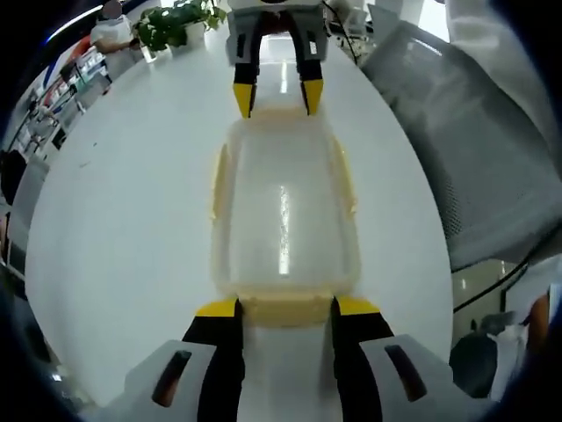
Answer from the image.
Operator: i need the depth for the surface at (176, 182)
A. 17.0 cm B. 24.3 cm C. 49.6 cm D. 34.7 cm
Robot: A. 17.0 cm
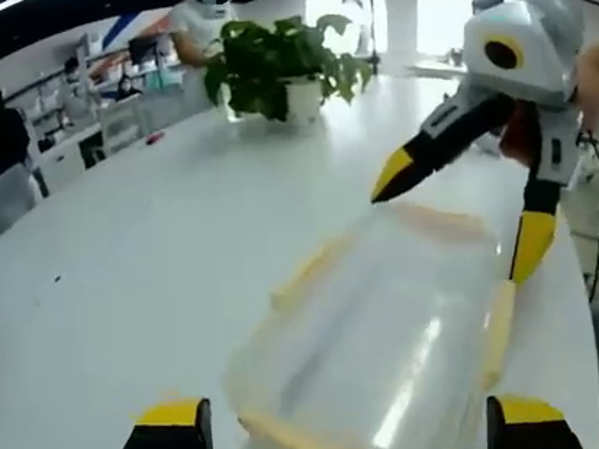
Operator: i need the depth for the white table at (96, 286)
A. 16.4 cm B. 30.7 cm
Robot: B. 30.7 cm
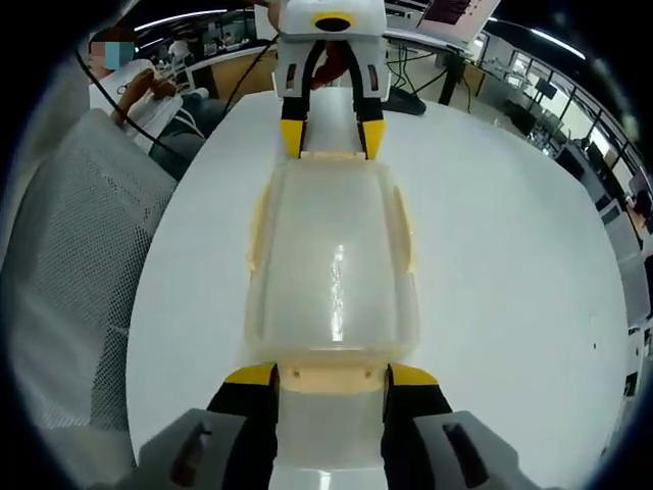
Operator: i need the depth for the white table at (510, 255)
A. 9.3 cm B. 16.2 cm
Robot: B. 16.2 cm
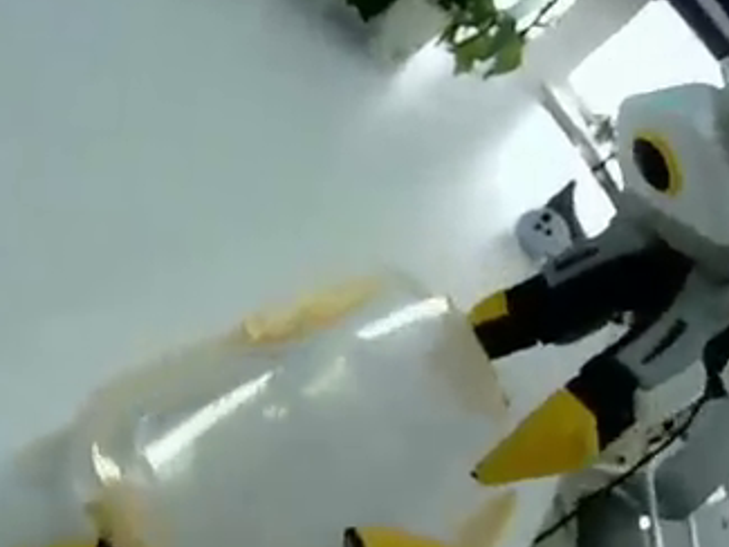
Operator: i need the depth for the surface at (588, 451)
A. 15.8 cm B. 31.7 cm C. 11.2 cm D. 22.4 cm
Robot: A. 15.8 cm
